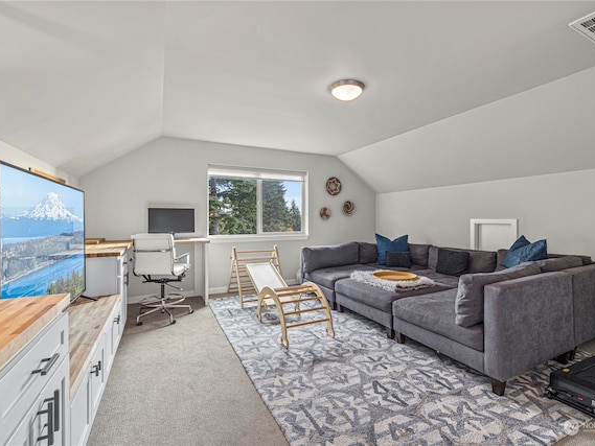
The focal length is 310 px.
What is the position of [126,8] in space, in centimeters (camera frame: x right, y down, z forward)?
(-88, -110, 162)

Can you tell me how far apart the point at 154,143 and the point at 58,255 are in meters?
3.09

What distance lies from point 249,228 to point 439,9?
169 inches

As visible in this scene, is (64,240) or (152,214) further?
(152,214)

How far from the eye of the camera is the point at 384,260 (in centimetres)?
491

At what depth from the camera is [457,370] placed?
247 cm

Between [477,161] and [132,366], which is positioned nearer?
[132,366]

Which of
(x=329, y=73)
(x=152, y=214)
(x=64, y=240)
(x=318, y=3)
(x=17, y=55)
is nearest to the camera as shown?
(x=17, y=55)

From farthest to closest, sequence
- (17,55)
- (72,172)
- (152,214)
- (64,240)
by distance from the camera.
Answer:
(152,214), (72,172), (64,240), (17,55)

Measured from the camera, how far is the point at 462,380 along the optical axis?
2.32 meters

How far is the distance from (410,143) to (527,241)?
2018 millimetres

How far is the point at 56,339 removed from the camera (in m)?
1.20

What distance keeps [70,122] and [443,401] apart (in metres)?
3.45

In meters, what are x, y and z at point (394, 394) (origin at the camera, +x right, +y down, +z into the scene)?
(0.69, 1.21, 2.17)

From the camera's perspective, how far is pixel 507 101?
317 cm

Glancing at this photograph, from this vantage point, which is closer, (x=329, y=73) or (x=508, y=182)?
(x=329, y=73)

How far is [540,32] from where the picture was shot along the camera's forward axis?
2.05 m

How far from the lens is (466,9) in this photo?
6.01 feet

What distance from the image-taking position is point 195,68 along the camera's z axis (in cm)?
261

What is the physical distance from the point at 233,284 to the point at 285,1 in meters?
4.22

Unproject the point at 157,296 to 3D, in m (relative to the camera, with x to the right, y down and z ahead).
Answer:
(-2.09, 1.09, 4.70)

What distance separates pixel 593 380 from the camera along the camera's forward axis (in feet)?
6.40

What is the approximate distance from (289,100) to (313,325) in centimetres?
254
